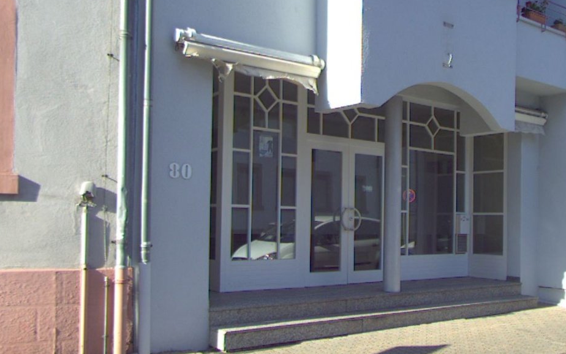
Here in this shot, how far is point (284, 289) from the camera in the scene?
8.12m

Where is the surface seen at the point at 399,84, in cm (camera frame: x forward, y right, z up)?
(704, 137, 103)

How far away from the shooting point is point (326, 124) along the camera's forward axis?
13.7 m

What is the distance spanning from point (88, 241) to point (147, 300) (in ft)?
2.61

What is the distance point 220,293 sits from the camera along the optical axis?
7.71m

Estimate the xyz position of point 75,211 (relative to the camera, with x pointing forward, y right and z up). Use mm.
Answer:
(5827, -1948, -321)

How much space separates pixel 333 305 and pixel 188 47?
3.40 meters

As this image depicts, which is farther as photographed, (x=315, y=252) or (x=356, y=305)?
(x=315, y=252)

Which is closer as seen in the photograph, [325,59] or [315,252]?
[325,59]

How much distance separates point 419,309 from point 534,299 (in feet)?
9.45

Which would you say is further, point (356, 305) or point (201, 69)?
point (356, 305)

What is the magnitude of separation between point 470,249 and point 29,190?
774 cm

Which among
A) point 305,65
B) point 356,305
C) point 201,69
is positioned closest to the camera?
point 201,69

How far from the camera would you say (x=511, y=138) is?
9.92m

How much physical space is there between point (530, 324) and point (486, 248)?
3345mm

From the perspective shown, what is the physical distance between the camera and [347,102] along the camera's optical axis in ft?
22.5

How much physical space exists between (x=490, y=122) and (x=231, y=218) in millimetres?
3758

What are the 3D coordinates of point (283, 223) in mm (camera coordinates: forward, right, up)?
(8418, 14, -623)

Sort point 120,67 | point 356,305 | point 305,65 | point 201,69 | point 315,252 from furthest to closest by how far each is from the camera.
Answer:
point 315,252 → point 356,305 → point 305,65 → point 201,69 → point 120,67

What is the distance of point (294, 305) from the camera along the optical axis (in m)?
7.08

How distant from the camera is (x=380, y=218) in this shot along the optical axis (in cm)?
938

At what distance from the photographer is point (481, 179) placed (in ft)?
36.2

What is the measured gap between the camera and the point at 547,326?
24.7 feet
